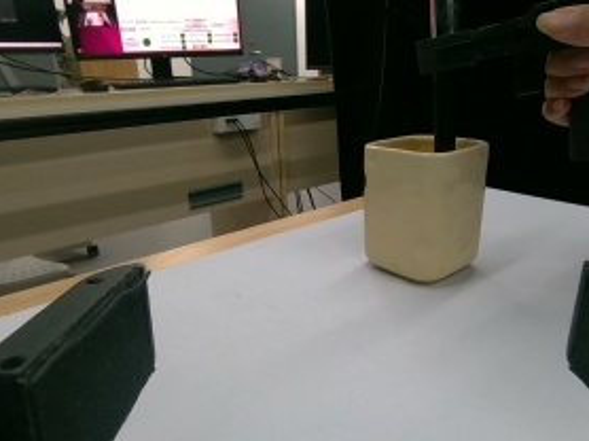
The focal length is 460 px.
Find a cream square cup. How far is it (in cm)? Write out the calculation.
Location: (422, 198)
Endpoints: (365, 208), (482, 208)
Size in the image = 482 − 365 = 117 px
True size ≈ 9.6 cm
Distance from the camera = focal length × true size ÷ size in the image = 460 × 9.6 ÷ 117 = 37.7 cm
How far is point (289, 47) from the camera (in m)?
3.159
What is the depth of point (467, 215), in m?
0.373
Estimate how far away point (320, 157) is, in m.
1.815
